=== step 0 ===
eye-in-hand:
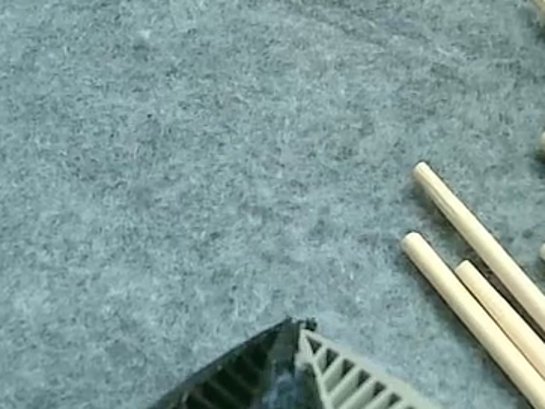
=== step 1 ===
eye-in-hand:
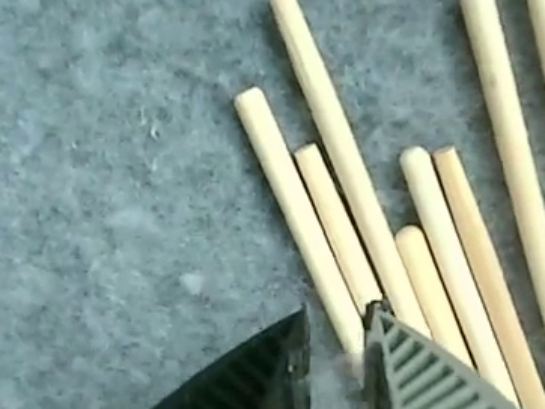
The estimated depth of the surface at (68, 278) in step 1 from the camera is 14.3 cm.
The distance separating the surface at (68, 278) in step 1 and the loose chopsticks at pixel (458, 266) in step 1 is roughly 7.9 cm.
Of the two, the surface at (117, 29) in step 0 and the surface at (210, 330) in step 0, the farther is the surface at (117, 29) in step 0.
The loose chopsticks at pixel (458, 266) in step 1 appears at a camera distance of 13.4 cm.
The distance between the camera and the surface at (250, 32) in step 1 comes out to 12.8 cm.
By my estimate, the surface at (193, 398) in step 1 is 10.6 cm from the camera.
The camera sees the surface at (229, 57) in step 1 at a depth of 13.0 cm.
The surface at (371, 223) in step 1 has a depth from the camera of 13.3 cm.
